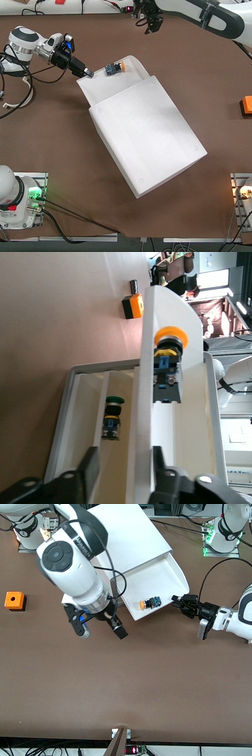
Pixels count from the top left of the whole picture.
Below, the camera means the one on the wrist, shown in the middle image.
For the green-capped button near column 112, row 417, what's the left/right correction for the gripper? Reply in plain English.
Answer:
The left/right displacement of the green-capped button near column 112, row 417 relative to the tool tip is 3.7cm left.
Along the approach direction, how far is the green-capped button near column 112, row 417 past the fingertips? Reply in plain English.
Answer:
The forward offset of the green-capped button near column 112, row 417 from the gripper's fingertips along the approach axis is 19.4cm.
